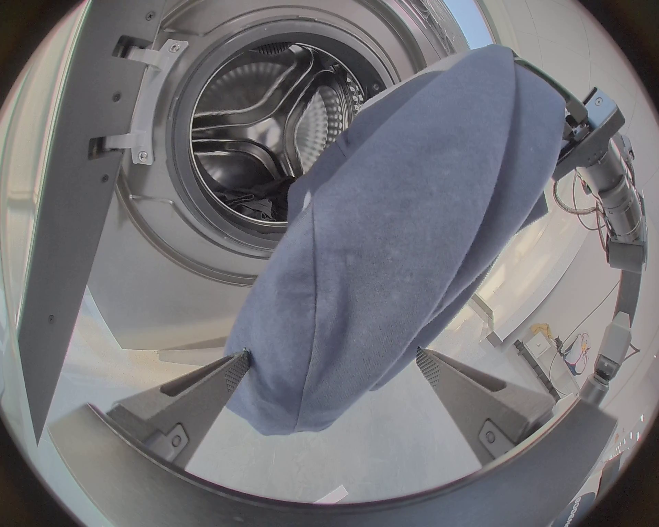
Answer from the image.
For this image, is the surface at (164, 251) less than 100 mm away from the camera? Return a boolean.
False
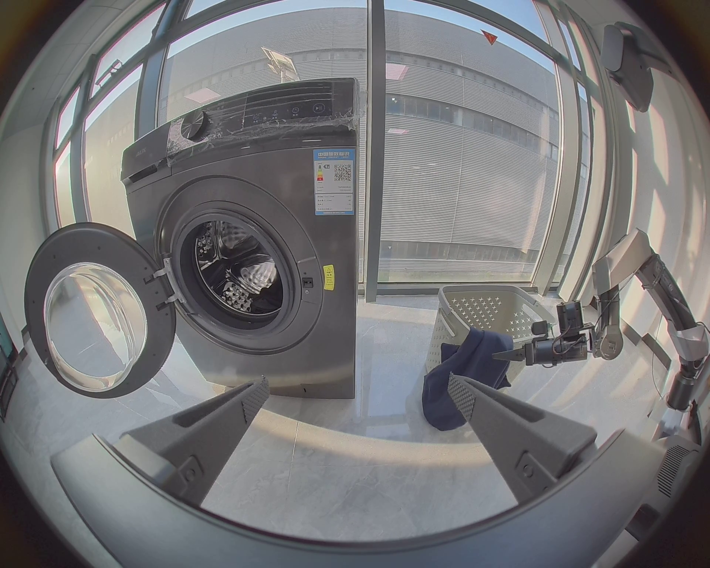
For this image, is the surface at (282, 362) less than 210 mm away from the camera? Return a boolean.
False
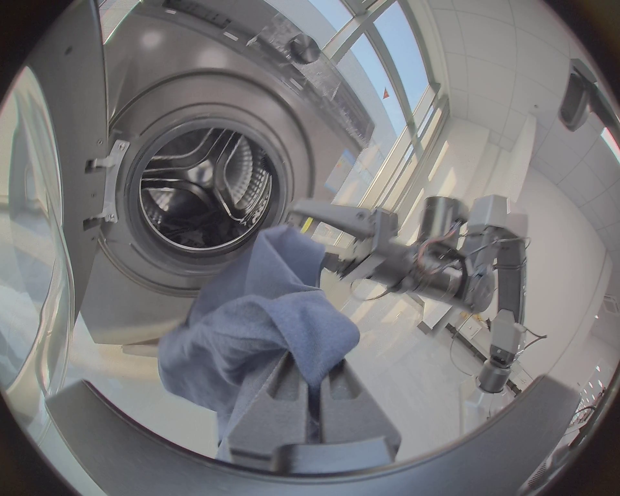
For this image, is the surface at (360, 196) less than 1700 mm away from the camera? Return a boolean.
False
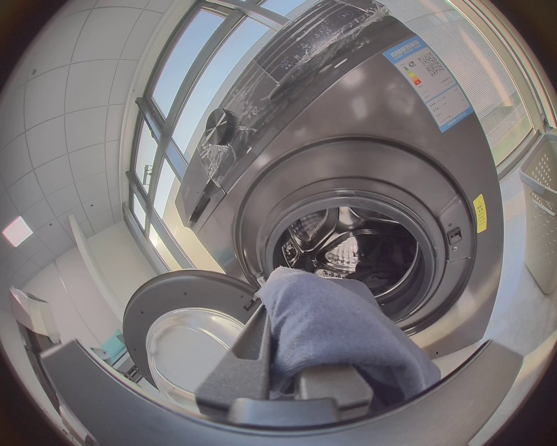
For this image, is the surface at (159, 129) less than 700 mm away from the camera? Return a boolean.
False
